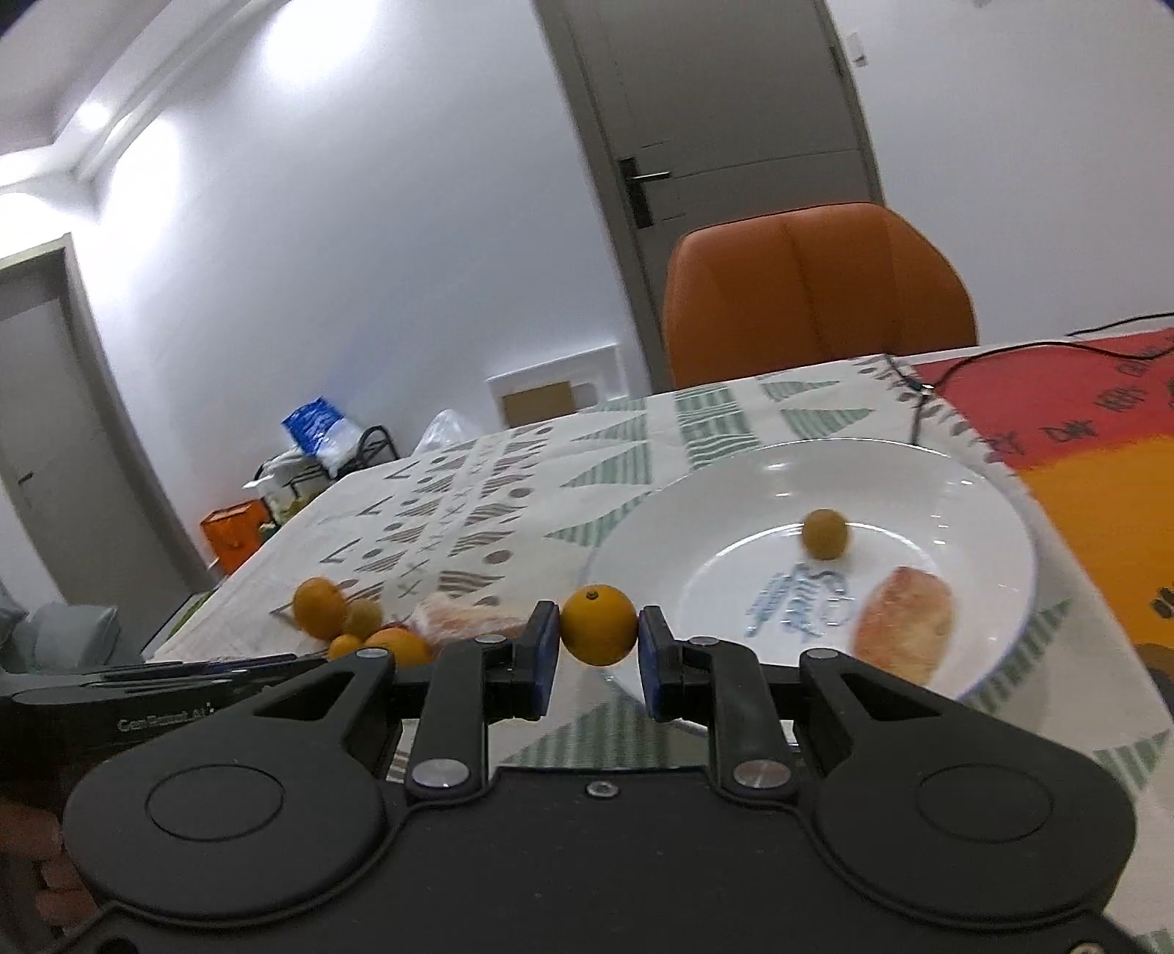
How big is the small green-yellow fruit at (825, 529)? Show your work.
Physical size ≈ 2.6 cm
Endpoints: (825, 508), (825, 561)
Size in pixels = 561 - 508 = 53 px
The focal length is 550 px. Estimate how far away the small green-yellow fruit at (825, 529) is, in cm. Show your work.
Distance = focal length * physical size / size in pixels = 550 * 2.6 / 53 = 27.0 cm
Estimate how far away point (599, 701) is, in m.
0.224
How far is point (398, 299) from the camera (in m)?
1.712
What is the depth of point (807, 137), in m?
1.318
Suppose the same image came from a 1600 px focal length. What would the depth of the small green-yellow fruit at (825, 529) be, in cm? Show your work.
Distance = focal length * physical size / size in pixels = 1600 * 2.6 / 53 = 78.5 cm
